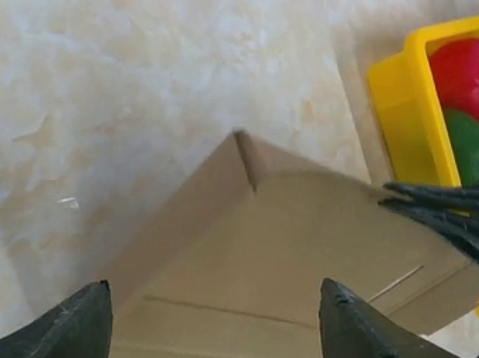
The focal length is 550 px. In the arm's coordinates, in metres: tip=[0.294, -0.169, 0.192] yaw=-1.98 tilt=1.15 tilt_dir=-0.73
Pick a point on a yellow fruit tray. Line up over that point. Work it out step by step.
Yellow fruit tray: pixel (403, 91)
Where the gripper would land: (26, 308)
Gap right in the picture ~ 0.280 m
Gap up in the picture ~ 0.177 m
Picture right, in the arm's axes = (cos(yaw), sin(yaw)) = (cos(-1.98), sin(-1.98)) = (-0.398, -0.917)
Picture up, in the arm's axes = (-sin(yaw), cos(yaw)) = (0.917, -0.398)
Move = gap right * picture right + gap up * picture up = 0.280 * (-0.398, -0.917) + 0.177 * (0.917, -0.398) = (0.051, -0.327) m
New position = tip + move = (0.294, -0.169) + (0.051, -0.327) = (0.345, -0.496) m
Length of the move = sqrt(0.051**2 + (-0.327)**2) = 0.331 m
Lined up before moving (within 0.02 m)? 0.331 >= 0.02, so no
